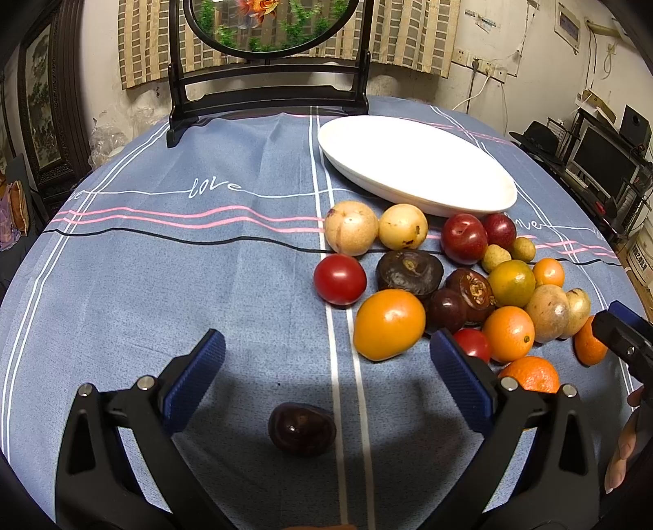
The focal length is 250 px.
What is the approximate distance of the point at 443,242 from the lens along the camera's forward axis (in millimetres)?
184

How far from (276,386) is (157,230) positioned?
0.554ft

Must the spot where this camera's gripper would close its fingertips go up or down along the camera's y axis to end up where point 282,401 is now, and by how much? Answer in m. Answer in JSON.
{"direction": "down", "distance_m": 0.039}

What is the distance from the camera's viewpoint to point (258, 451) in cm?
9.3

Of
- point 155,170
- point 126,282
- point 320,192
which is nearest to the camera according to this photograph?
point 126,282

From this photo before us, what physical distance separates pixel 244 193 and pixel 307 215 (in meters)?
0.065

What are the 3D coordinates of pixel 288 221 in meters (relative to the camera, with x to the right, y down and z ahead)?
(-0.032, -0.031, 0.210)

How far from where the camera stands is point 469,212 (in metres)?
0.186

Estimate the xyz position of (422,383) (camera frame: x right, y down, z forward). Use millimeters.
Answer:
(55, 71, 123)

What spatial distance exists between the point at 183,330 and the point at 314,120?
1.342 ft

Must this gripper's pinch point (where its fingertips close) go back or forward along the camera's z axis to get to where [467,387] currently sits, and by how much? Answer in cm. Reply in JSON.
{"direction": "back", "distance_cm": 6.1}

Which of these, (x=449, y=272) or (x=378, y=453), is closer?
(x=378, y=453)

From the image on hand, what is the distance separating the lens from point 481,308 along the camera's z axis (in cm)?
14.1

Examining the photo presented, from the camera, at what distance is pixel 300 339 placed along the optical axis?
14.0 cm

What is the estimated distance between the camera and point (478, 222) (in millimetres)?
172

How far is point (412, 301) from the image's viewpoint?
12.3cm

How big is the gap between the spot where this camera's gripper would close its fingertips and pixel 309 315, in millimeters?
22

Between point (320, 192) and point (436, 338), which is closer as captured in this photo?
point (436, 338)

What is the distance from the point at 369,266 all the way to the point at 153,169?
1.013 feet

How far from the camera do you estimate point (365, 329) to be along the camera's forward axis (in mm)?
121

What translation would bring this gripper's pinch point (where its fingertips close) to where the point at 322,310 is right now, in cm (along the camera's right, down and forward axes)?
(-0.2, -0.3, 2.4)

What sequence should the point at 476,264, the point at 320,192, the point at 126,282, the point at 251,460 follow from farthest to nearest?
the point at 320,192 → the point at 476,264 → the point at 126,282 → the point at 251,460

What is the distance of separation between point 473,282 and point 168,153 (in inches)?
16.45

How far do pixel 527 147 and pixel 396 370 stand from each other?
131.8 cm

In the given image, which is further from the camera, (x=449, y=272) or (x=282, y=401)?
(x=449, y=272)

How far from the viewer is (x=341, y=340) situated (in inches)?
5.53

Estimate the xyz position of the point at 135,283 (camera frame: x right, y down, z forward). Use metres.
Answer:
(-0.140, 0.018, 0.145)
